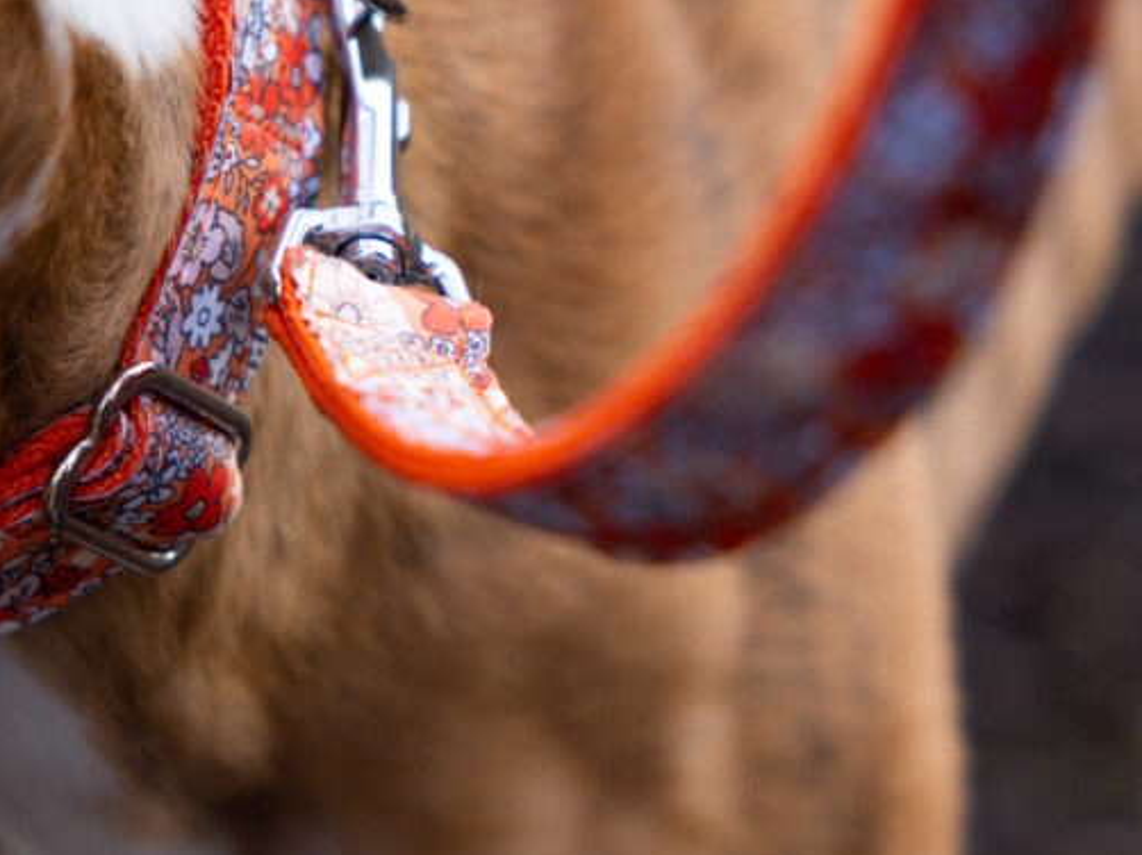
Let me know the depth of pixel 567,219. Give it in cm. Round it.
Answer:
Close to 55 cm.
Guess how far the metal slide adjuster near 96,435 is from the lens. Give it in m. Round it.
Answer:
Depth: 0.41 m.
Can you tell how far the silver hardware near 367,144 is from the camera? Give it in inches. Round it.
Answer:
18 in, roughly.
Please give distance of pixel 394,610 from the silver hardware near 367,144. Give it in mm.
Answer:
I'd say 95 mm.
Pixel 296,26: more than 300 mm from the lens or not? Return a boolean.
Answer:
True
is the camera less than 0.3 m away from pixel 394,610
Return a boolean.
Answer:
False
